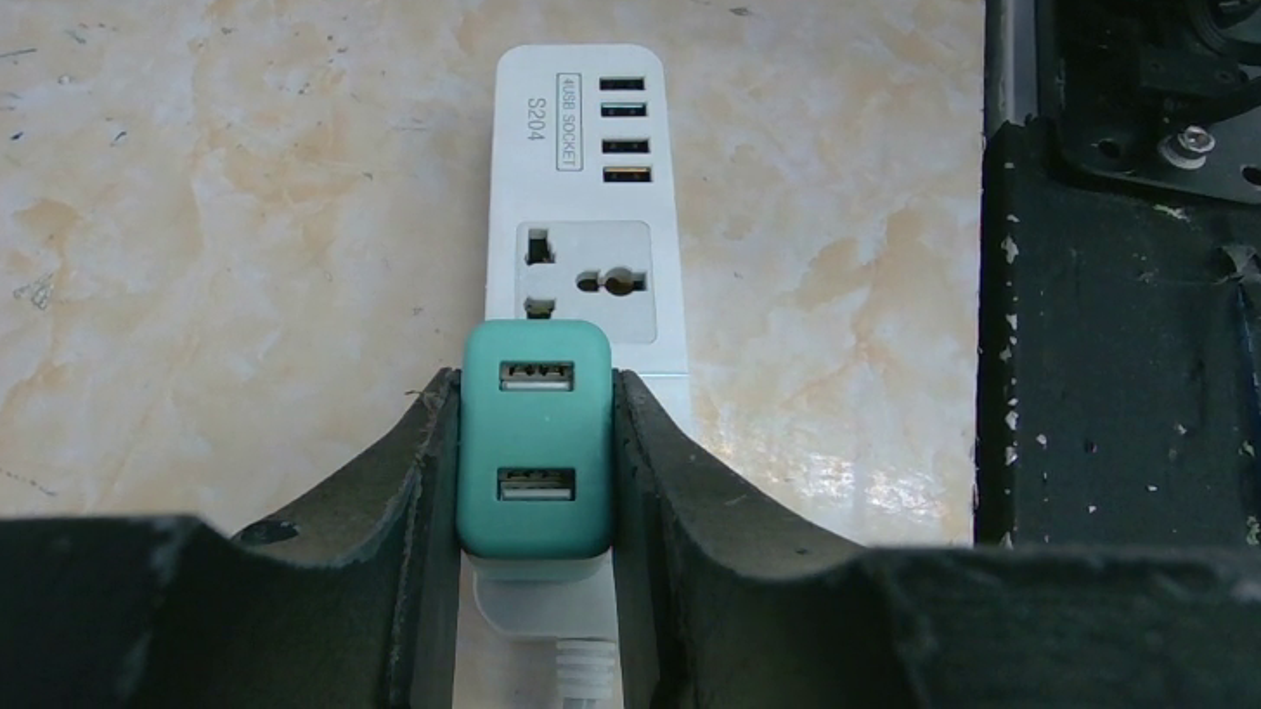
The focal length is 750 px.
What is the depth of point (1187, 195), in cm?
22.2
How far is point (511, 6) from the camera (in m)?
0.268
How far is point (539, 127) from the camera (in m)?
0.207
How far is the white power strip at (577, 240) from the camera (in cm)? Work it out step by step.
Actual span ≈ 4.8 cm
Edge pixels: (489, 247), (677, 233)
Span in the image = √((677 − 489)² + (247 − 233)²) = 189 px
Distance = focal length × actual span / span in the image = 750 × 4.8 / 189 = 19.0 cm
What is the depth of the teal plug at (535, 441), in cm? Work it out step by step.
Actual span ≈ 3.8 cm
Edge pixels: (535, 321), (535, 559)
Span in the image = 559 − 321 = 238 px
Distance = focal length × actual span / span in the image = 750 × 3.8 / 238 = 12.0 cm
